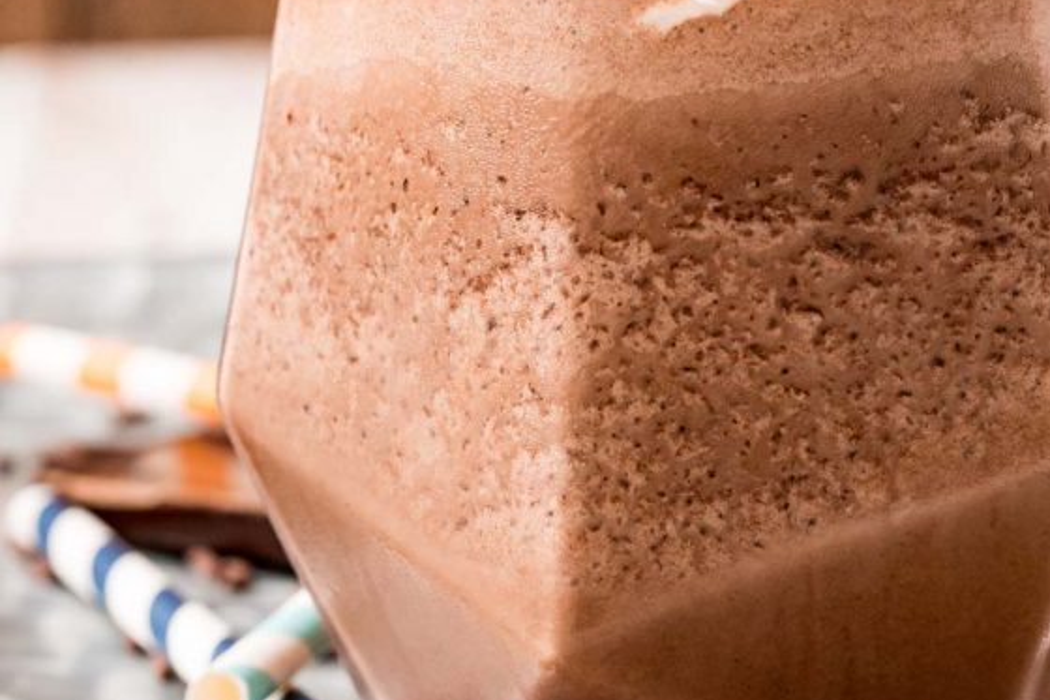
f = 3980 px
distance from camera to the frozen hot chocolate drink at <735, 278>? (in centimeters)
37.1 cm

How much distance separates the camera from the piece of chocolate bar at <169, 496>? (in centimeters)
49.5 cm

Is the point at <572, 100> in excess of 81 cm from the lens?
no

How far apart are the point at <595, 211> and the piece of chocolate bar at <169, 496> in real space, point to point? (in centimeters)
14.2 cm

